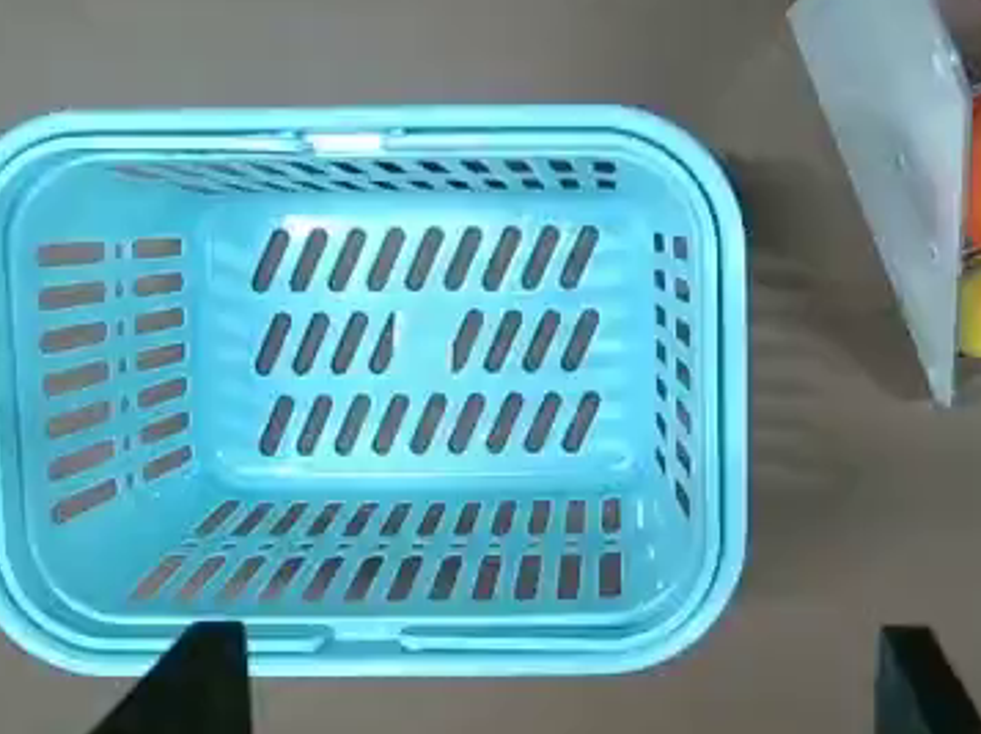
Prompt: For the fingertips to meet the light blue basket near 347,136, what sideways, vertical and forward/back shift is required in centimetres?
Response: 10.8 centimeters to the left, 7.9 centimeters up and 28.3 centimeters forward, gripper frame.

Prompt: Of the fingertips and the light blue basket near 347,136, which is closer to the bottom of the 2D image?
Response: The fingertips are closer to the bottom edge than the light blue basket near 347,136.

